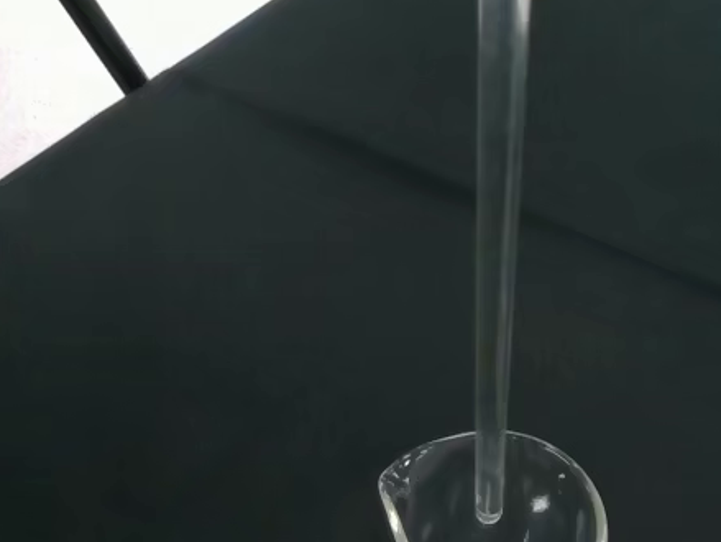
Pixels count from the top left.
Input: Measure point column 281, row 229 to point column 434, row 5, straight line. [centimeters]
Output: 27.3 centimeters.
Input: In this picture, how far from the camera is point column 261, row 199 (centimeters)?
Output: 58.9 centimeters.
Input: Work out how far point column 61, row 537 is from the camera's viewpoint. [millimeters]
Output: 422 millimeters.
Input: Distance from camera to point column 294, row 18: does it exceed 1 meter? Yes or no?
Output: No.
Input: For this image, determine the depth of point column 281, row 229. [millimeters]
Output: 569 millimeters.
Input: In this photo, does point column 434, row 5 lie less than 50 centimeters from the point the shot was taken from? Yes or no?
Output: No.
